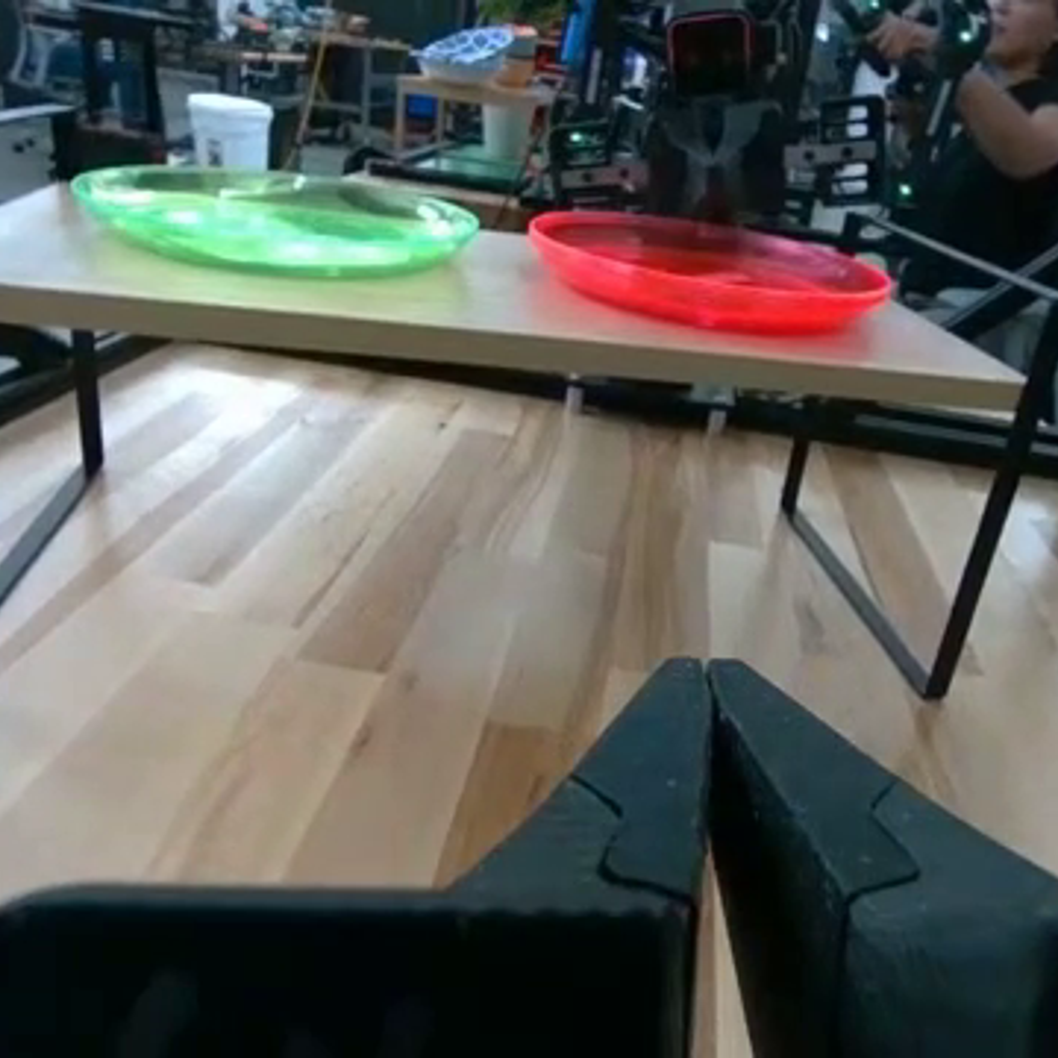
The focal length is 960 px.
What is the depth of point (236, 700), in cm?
35.7
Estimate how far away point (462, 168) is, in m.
1.926
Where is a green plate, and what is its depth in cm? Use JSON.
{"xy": [277, 207], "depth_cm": 42.0}
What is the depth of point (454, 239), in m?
0.395
